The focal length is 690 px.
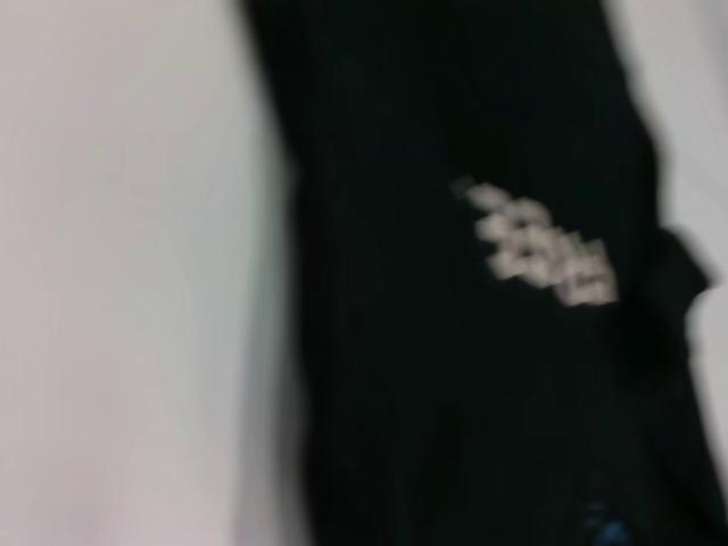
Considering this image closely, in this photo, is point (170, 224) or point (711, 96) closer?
point (170, 224)

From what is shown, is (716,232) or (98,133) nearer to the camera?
(98,133)

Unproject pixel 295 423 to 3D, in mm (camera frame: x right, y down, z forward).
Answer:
(-22, 52, 246)

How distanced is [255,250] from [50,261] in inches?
2.88

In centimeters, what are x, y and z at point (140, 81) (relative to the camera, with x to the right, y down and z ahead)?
(-7.3, -6.6, 23.7)

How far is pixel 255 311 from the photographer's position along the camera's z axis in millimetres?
246

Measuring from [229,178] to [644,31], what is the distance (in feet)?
1.656

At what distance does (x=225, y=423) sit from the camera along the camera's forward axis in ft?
0.742

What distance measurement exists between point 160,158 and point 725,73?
74.8 centimetres

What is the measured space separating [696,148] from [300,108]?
48.7cm

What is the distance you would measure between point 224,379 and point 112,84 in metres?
0.104

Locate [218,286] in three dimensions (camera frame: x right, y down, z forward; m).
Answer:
(-0.047, 0.003, 0.238)

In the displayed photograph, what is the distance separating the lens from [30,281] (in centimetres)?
19.4

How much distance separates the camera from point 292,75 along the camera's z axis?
0.946 ft

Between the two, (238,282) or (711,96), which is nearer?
(238,282)

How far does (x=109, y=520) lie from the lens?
193 mm

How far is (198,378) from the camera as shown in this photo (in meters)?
0.223

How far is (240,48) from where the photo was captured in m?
0.274

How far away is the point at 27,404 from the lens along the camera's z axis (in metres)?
0.186

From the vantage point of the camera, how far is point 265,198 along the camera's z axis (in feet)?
0.860

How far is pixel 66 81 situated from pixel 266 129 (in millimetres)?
77
